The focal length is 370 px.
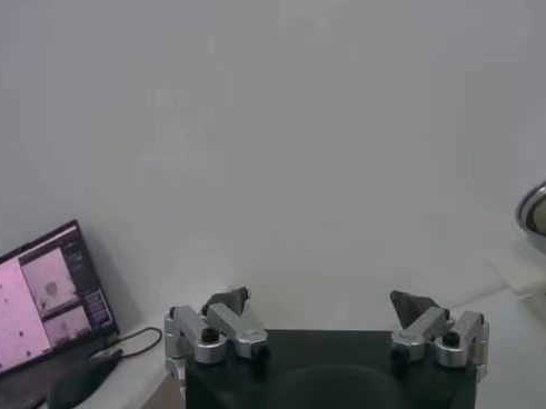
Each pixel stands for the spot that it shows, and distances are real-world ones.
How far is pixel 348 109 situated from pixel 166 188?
1.294ft

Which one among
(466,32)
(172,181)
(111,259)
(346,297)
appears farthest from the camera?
(111,259)

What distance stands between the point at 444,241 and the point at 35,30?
3.021 feet

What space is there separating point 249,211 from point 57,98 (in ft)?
1.570

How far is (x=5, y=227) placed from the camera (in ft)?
2.935

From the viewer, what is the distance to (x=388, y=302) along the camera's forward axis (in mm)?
670

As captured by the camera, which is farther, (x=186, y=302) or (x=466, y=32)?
(x=186, y=302)

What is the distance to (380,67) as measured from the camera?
61.7 cm

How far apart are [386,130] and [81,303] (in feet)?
2.333

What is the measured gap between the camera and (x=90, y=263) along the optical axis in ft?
2.602

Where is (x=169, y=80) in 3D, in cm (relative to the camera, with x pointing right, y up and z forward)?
(-19.9, 24.1, 73.2)

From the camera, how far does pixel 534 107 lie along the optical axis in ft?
1.828

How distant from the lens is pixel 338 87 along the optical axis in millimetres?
642

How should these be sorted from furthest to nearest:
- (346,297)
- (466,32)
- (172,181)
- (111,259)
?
(111,259) > (172,181) > (346,297) > (466,32)

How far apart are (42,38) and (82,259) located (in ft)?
1.527

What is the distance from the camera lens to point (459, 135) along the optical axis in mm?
596

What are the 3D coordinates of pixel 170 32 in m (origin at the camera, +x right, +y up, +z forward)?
(-0.194, 0.328, 0.717)

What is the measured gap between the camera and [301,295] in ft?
2.343

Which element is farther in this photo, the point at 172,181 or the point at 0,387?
the point at 0,387

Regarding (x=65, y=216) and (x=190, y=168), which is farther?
(x=65, y=216)

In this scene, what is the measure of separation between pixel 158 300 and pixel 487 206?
2.227ft

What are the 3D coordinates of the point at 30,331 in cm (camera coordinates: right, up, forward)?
(-53.3, -28.2, 85.4)

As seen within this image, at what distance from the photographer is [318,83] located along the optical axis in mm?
651
